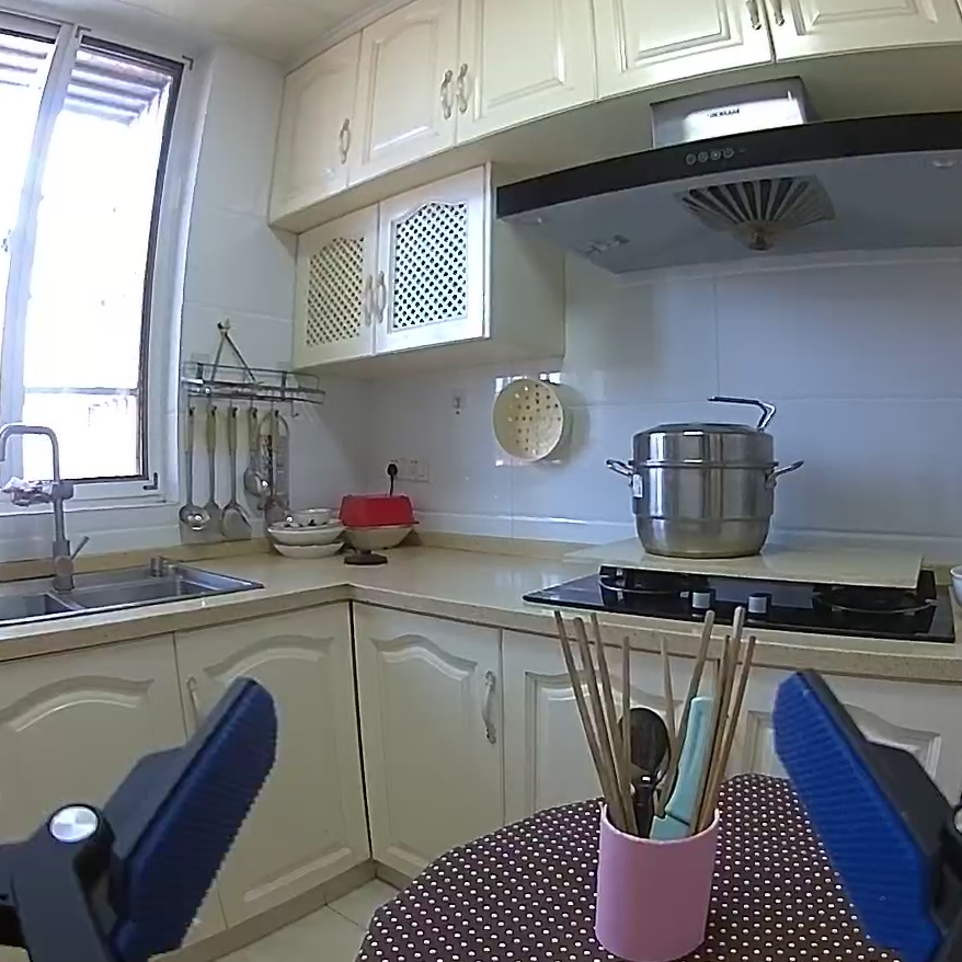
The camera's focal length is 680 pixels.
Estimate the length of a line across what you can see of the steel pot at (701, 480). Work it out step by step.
True span ~ 26.8 cm
Opposite edges: (635, 520), (773, 458)
Apparent span = sqrt((773 - 635)**2 + (520 - 458)**2) = 151 px
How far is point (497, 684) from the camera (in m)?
1.177
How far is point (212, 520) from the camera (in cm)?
162.4
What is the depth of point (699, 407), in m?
1.470
